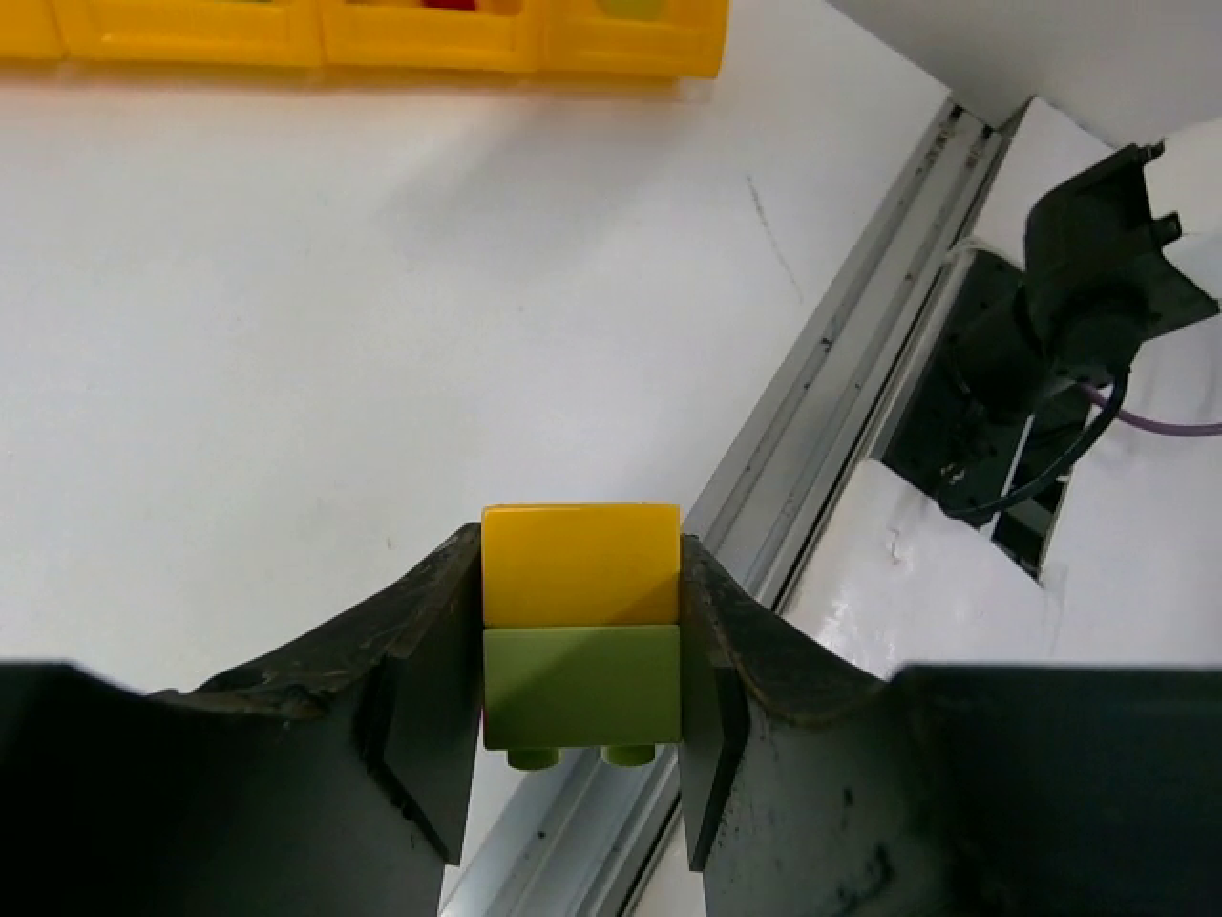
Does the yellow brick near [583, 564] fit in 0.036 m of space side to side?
yep
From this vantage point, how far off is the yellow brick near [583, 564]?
0.120 m, roughly.
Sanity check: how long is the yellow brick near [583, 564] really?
It's 0.031 m long.
